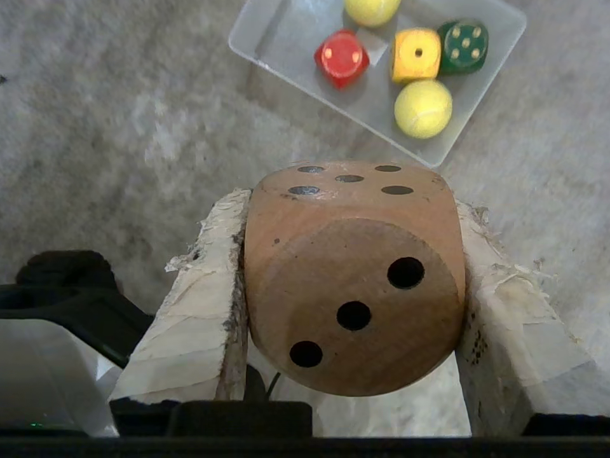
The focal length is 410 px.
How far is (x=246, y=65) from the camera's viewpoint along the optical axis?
19.96 inches

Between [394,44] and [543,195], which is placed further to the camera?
[543,195]

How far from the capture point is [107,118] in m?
0.529

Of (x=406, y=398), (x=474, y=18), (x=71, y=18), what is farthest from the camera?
(x=406, y=398)

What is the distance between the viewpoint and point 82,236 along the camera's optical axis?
56.0 cm

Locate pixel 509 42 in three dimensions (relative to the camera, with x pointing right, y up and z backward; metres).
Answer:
(0.216, 0.197, -0.426)

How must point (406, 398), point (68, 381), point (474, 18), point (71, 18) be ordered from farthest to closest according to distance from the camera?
point (406, 398) → point (71, 18) → point (474, 18) → point (68, 381)

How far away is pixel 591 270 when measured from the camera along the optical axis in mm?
532

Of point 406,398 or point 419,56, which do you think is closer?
point 419,56

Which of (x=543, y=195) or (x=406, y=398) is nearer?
(x=543, y=195)

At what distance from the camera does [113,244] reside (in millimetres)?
559

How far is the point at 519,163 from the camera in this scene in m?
0.509

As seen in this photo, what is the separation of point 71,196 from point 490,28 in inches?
21.86

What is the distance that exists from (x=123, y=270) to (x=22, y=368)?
0.253 metres

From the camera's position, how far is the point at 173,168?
53.5cm

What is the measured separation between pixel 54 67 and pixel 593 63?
26.27 inches

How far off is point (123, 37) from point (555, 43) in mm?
527

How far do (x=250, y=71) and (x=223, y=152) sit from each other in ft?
0.347

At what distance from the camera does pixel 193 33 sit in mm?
503

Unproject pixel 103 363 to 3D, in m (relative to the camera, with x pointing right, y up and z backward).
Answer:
(-0.157, -0.105, -0.319)

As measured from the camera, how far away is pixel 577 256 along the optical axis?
52.8cm

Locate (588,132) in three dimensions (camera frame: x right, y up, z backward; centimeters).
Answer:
(35.2, 12.0, -49.8)

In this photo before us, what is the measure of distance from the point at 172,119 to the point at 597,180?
0.546m
